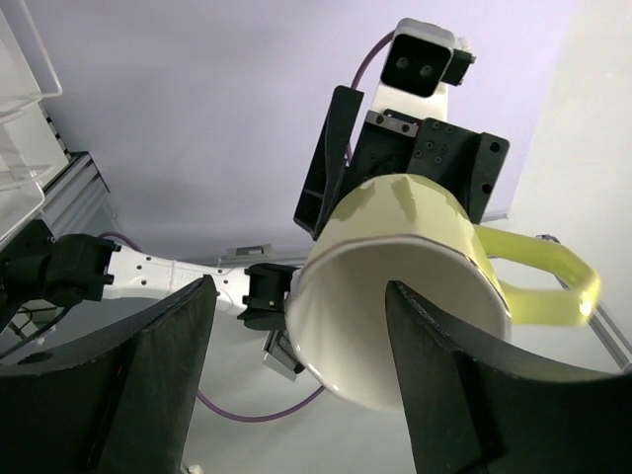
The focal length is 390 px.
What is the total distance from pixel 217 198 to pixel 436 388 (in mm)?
760

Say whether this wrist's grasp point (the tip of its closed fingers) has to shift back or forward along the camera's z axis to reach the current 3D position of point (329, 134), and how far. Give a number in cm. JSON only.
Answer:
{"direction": "forward", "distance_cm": 10.3}

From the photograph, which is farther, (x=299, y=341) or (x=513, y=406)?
(x=299, y=341)

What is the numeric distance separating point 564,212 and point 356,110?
2.899 feet

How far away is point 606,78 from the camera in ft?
2.362

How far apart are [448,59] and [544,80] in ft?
1.904

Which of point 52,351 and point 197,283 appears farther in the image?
point 197,283

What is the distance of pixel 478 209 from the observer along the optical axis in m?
0.244

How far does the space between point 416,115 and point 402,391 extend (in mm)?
226

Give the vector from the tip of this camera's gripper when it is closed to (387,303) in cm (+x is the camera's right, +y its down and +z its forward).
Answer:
(3.5, 0.7, 0.3)

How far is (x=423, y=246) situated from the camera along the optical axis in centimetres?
12.7

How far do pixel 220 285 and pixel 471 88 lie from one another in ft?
1.853

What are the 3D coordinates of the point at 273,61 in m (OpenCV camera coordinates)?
(-0.068, -0.292, 0.632)

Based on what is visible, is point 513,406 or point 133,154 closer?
point 513,406

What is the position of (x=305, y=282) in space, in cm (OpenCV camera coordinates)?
(-0.4, 1.7, 15.0)

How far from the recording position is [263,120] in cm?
69.8

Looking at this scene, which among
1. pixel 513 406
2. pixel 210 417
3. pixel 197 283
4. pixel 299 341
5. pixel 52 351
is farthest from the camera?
pixel 210 417

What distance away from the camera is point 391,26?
0.610m

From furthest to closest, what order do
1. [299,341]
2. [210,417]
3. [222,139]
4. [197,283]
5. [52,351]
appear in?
[210,417], [222,139], [299,341], [197,283], [52,351]

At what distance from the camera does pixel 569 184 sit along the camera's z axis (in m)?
0.875

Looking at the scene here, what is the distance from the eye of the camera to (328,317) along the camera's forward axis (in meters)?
0.167

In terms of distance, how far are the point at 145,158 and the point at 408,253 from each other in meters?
0.696

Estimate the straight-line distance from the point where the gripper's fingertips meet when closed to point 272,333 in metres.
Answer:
0.627

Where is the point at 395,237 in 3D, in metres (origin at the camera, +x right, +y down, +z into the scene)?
(0.026, -0.001, 0.126)

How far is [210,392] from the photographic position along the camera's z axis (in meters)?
1.184

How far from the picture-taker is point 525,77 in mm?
699

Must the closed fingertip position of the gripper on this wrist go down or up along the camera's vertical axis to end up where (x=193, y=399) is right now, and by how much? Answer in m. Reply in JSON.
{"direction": "down", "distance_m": 0.034}
